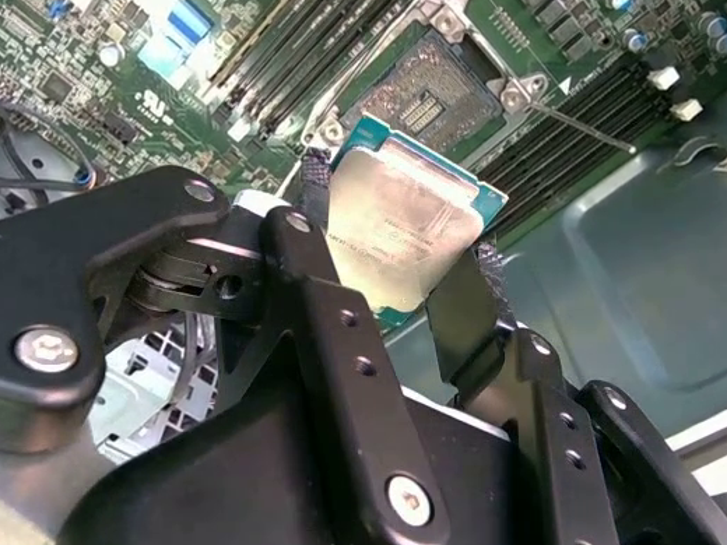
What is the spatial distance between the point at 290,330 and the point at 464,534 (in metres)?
0.039

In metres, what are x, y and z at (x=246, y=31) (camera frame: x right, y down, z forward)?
(-0.051, -0.106, 0.242)

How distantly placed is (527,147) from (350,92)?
0.293 feet

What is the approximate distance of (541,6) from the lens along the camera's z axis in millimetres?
235

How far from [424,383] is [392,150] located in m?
0.178

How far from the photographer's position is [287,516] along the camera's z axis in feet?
0.201

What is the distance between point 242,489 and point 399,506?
0.68 inches

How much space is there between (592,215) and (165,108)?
0.708 feet

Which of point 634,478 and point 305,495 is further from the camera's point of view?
point 634,478

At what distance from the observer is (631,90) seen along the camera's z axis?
254 mm

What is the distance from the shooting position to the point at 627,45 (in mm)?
241

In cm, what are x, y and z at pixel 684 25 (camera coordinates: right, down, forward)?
(13.8, -10.6, 24.0)

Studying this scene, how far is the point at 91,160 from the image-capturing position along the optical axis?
27.7cm

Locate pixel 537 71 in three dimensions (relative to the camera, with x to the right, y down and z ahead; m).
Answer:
(0.079, -0.091, 0.251)

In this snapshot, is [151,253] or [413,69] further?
[413,69]

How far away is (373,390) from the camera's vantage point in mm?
76

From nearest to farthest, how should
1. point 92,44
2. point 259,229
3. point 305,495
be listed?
1. point 305,495
2. point 259,229
3. point 92,44

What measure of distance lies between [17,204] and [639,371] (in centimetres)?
32.5

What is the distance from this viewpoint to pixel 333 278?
3.94 inches

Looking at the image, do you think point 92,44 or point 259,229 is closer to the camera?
point 259,229

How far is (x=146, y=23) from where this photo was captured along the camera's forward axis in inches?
9.47

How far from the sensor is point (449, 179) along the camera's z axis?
143 mm

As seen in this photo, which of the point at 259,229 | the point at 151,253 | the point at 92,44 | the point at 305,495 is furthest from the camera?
the point at 92,44
